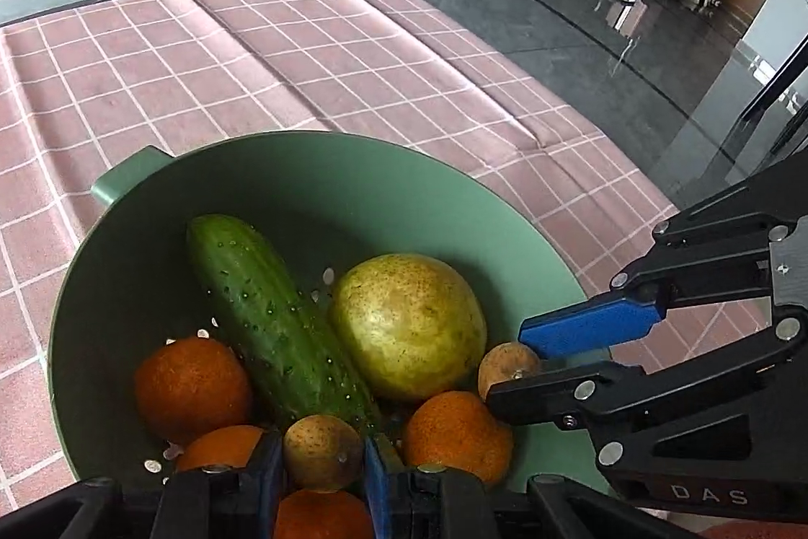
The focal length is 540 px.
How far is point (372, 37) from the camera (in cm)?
45.0
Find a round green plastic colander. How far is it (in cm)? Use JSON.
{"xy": [332, 200], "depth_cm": 24.2}
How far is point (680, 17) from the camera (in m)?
2.849
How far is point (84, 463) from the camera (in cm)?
13.4
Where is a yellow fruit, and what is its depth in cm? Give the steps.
Pixel: (412, 327)
Edges: (374, 258), (449, 387)
Apparent span = √((449 − 374)² + (387 − 258)²) = 149 px
Actual span ≈ 6.1 cm
Distance from the camera = focal length × actual span ÷ apparent span = 540 × 6.1 ÷ 149 = 22.1 cm
